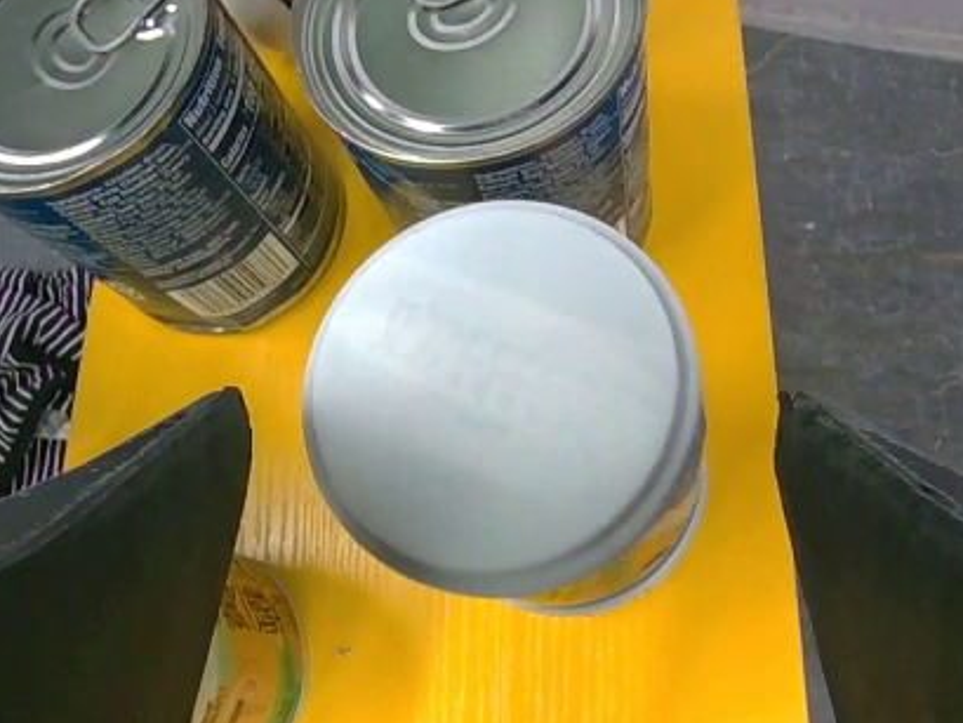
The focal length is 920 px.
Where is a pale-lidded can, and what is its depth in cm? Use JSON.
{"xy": [469, 15], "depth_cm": 22.1}
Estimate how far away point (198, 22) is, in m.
0.228
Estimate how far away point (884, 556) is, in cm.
10.6
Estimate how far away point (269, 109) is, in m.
0.263
